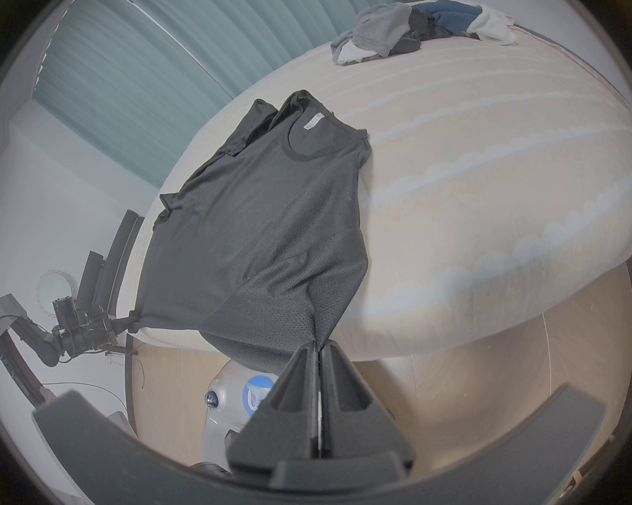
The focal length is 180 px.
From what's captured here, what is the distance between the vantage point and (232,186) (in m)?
0.24

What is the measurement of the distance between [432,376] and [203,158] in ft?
2.93

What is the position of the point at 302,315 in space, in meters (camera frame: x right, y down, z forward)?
(-0.008, 0.039, 0.107)

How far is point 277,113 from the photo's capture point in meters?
0.26

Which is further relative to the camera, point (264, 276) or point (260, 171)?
point (260, 171)

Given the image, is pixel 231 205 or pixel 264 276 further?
pixel 231 205

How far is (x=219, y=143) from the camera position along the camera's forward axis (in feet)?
1.42

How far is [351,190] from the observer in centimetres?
12.9

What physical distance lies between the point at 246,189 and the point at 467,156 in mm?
238

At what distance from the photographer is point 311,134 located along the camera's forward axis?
19.1 centimetres

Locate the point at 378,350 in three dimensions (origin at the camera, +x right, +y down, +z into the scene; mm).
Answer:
(43, 68, 111)

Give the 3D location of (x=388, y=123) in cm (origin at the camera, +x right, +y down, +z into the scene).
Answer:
(7.7, -13.6, 15.5)

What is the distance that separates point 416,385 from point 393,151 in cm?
51.1

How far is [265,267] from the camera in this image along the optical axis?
13.9 cm

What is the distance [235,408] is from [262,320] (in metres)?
0.34

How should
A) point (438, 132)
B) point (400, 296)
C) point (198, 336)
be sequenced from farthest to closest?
point (198, 336) > point (438, 132) > point (400, 296)

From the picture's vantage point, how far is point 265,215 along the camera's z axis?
176 millimetres

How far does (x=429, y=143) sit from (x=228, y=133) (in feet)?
1.78

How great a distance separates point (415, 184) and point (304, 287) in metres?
0.11

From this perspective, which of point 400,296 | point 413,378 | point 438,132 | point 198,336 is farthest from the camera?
point 413,378

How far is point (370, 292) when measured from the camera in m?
0.11

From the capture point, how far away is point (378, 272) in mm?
110

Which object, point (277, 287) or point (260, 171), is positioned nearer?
point (277, 287)
